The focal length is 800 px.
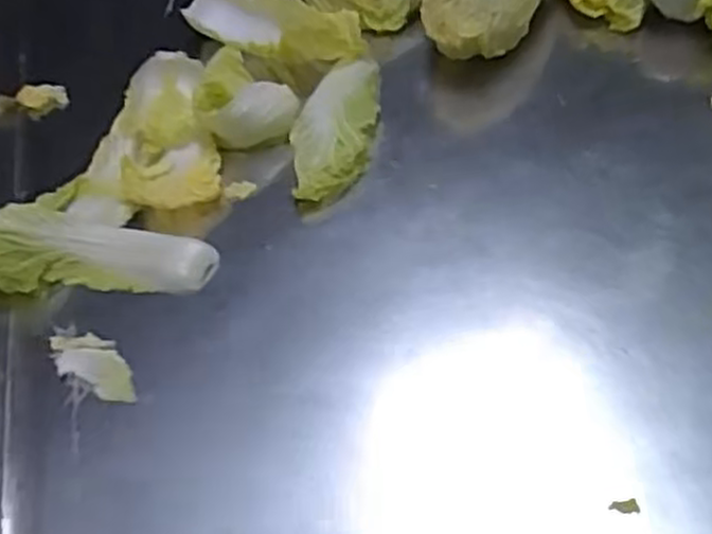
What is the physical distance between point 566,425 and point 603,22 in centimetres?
44.0

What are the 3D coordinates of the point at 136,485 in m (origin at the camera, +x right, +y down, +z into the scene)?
(-0.132, 0.133, 0.527)

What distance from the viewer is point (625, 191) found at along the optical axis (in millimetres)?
584

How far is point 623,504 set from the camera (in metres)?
0.456

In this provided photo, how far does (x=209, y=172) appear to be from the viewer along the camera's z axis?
0.681m

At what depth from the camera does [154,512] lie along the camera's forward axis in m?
0.514

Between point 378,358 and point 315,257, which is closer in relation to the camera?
point 378,358

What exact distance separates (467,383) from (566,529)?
0.108 metres

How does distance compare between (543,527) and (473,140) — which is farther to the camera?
(473,140)

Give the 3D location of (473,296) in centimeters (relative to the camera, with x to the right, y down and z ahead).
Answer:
(8.3, 2.0, 55.8)

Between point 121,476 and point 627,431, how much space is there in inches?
12.41

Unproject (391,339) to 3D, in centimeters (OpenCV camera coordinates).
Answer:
(2.6, 4.9, 55.1)

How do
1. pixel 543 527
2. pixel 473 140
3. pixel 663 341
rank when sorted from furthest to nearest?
pixel 473 140, pixel 663 341, pixel 543 527

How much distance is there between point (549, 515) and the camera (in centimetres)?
46.6

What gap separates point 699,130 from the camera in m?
0.627

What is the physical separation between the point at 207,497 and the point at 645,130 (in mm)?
428

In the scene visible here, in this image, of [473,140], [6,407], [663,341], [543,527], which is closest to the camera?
[543,527]

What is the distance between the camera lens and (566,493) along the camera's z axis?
47.0 cm

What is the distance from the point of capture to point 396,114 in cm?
69.3

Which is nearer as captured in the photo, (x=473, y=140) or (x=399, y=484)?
(x=399, y=484)

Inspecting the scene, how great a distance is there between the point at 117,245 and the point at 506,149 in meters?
0.314

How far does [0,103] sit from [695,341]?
642 mm

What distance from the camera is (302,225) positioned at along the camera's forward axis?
0.647 m
